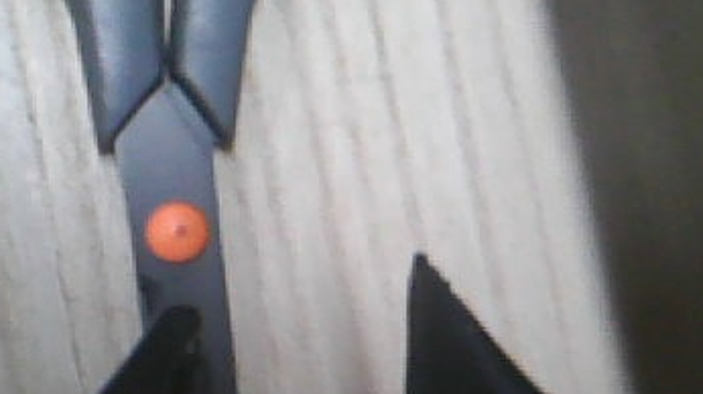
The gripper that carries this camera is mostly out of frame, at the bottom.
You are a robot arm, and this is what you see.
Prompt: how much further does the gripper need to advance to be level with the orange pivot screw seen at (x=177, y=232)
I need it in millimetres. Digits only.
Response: 46

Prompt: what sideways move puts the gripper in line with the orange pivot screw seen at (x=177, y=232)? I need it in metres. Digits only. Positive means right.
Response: -0.02

